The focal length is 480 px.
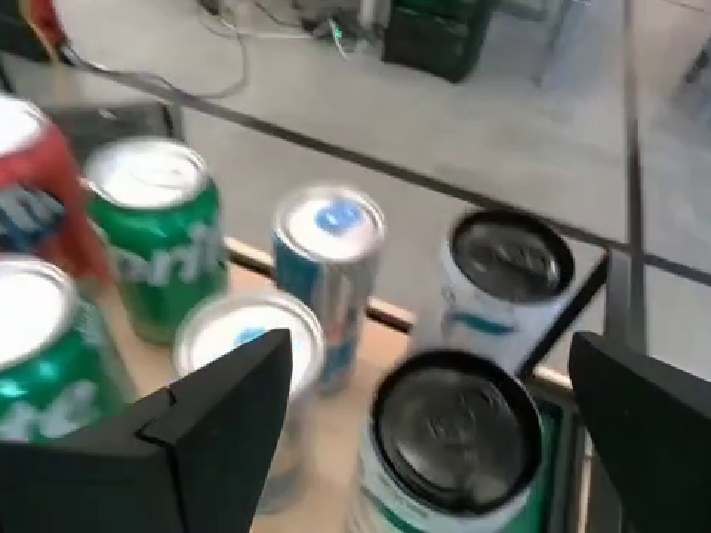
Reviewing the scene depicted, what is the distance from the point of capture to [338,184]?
1879 millimetres

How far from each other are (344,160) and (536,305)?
1.863 meters

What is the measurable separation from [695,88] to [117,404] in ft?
10.531

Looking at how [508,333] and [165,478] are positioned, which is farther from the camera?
[508,333]

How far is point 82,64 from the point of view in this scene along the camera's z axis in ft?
7.251

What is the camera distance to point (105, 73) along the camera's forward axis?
87.33 inches

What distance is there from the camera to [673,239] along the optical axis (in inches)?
63.92

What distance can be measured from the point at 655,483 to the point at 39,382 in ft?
0.653

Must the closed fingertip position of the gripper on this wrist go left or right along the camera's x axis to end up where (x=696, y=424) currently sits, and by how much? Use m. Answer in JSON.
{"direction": "right", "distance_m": 0.031}

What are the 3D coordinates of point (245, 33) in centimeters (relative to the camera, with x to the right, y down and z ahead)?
(-59.9, -127.6, 266.6)

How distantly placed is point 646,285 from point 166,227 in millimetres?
1573

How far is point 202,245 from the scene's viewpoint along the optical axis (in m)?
0.261

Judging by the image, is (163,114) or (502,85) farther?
(502,85)

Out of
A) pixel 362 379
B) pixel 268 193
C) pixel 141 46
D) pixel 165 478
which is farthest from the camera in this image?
pixel 141 46

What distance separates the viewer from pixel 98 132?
0.965 meters

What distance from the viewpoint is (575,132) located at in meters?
2.134

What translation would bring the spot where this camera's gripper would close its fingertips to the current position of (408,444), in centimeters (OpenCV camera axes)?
(-0.3, 3.2, 3.0)

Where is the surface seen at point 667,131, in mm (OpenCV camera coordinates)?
(1487, -647, 2176)

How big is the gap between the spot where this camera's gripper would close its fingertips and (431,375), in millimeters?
44

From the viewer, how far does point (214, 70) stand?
7.743 feet

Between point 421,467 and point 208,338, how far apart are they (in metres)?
0.091

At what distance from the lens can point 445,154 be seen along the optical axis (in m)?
2.055

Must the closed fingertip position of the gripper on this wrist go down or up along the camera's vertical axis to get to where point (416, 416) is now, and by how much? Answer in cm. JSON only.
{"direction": "down", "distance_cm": 2.6}

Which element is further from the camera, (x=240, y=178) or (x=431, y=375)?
(x=240, y=178)

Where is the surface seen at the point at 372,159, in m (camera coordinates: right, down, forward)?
(0.074, -0.446, 1.998)

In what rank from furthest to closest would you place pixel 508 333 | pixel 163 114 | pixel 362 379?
pixel 163 114
pixel 362 379
pixel 508 333

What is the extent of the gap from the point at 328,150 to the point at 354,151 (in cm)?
11.2
